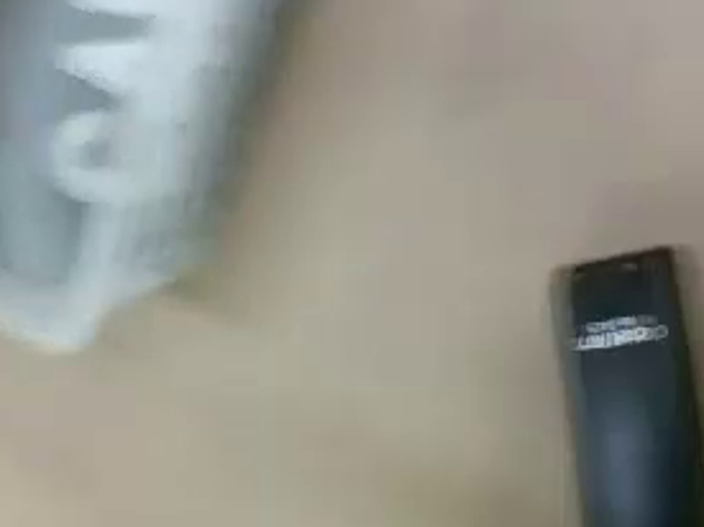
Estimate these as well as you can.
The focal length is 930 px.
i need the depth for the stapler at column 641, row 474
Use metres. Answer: 0.203 m.
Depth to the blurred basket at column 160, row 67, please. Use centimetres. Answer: 22.4 cm.
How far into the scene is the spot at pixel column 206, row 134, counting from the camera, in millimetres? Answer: 252 mm.
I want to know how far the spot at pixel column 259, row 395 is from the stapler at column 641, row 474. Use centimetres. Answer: 12.6 cm.
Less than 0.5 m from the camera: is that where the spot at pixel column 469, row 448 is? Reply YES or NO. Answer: YES.
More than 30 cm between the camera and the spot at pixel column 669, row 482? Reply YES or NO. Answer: NO.
